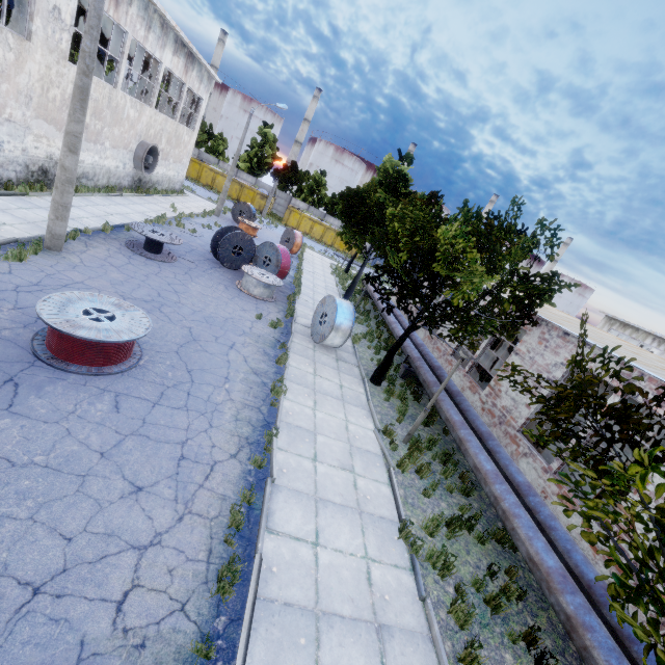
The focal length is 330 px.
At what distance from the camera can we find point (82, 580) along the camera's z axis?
4008 mm

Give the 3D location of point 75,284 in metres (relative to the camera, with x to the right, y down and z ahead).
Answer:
(-7.43, -1.40, 9.60)

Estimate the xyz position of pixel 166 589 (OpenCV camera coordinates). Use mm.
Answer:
(-2144, 3326, 4301)

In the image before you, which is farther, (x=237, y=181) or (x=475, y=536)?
(x=237, y=181)

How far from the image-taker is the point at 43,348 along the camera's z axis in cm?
685

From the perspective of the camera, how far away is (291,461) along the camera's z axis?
7289 mm

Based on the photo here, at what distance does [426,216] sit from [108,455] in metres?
9.78

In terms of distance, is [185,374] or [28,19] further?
[28,19]

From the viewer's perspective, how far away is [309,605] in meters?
4.90

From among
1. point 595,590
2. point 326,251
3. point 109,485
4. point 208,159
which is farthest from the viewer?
point 208,159

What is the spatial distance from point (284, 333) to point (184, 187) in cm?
2909

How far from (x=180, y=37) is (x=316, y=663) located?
29705 millimetres

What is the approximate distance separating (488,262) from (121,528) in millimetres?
9720

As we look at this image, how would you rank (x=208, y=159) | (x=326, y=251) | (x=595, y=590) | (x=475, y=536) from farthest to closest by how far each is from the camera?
(x=208, y=159) → (x=326, y=251) → (x=475, y=536) → (x=595, y=590)

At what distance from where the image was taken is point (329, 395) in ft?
34.8

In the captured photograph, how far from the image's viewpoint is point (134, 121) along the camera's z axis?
65.4ft

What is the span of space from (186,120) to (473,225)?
2687cm

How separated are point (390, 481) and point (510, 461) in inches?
144

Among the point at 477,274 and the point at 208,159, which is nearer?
the point at 477,274

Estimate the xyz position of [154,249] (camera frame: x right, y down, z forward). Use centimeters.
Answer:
(-765, -355, 1427)

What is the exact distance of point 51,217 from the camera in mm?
10312

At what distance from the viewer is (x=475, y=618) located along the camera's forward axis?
5.95 m

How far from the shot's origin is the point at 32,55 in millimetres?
12320
